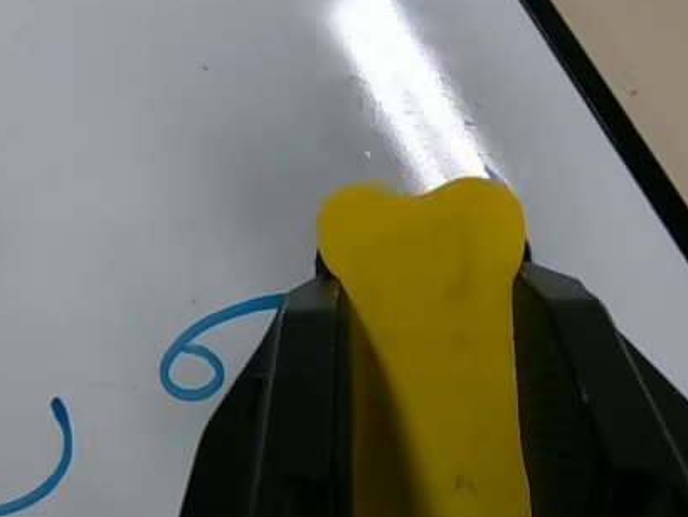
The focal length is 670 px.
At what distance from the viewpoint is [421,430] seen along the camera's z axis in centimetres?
9.2

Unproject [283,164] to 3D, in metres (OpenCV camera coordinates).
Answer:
(-0.012, -0.018, 0.127)

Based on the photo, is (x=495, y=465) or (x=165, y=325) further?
(x=165, y=325)

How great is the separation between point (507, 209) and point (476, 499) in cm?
4.0

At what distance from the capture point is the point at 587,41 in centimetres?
12.4

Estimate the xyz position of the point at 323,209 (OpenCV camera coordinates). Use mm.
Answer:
(-3, -7, 97)

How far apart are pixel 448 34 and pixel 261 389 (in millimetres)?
81

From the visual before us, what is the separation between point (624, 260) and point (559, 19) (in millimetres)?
48

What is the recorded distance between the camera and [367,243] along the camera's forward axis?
0.095 m

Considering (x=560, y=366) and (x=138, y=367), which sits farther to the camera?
(x=138, y=367)

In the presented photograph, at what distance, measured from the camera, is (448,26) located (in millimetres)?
125

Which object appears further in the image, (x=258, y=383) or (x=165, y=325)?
(x=165, y=325)

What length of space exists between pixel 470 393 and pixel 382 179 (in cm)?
4.7

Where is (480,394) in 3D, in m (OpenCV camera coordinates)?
(0.019, 0.019, 0.091)

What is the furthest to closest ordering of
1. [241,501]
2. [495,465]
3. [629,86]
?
[629,86]
[495,465]
[241,501]

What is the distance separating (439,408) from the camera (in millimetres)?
92

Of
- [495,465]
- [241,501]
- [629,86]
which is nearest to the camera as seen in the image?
[241,501]

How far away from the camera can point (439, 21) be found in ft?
0.411

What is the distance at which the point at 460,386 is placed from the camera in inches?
3.60

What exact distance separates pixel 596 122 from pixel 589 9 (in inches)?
0.97

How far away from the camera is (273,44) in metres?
0.131

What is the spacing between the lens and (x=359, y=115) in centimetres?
12.6
